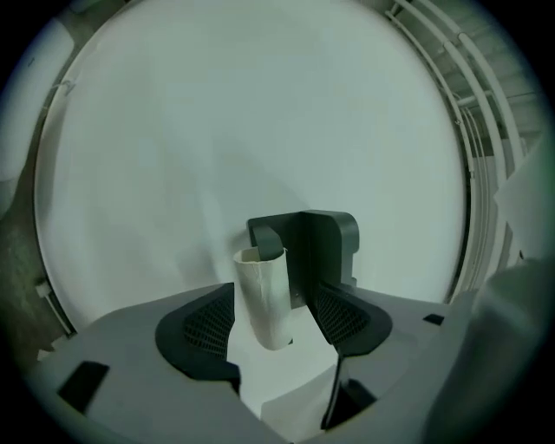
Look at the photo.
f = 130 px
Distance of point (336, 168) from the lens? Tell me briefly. Close to 0.192 m.
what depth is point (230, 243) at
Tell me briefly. Around 0.179 m.
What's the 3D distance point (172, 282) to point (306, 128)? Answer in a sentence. It's about 0.329 m.
